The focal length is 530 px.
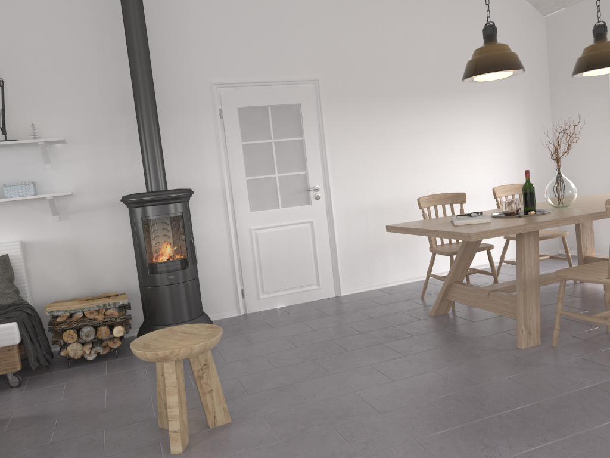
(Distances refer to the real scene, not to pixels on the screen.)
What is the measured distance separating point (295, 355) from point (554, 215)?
6.30 ft

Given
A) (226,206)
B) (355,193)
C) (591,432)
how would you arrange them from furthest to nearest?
(355,193) → (226,206) → (591,432)

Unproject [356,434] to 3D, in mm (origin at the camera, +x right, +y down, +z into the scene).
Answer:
(231, 919, 2364)

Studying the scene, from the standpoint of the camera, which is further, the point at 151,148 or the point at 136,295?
the point at 136,295

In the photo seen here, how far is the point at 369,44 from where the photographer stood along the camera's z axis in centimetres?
509

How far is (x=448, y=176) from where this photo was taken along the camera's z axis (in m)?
5.48

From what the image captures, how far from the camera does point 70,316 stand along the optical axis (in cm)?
397

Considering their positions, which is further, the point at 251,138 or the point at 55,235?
the point at 251,138

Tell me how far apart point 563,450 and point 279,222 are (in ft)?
10.5

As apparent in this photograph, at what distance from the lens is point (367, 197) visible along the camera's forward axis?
16.9 ft

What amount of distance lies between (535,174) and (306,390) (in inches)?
165

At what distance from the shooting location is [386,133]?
5.20 meters

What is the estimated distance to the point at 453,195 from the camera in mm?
4666

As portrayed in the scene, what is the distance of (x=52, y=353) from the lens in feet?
12.7

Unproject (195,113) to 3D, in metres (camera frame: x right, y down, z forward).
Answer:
(-0.95, -1.00, 4.56)

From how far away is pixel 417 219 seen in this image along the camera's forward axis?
5.37 meters

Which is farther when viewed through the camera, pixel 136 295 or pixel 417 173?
pixel 417 173

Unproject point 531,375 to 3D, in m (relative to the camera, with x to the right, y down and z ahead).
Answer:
(1.20, 0.77, 2.79)

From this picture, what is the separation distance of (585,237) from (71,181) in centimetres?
423

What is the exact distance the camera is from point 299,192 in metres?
4.95

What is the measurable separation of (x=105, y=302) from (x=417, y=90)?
11.6ft

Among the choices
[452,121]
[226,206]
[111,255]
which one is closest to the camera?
[111,255]

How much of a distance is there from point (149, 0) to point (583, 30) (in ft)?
13.9
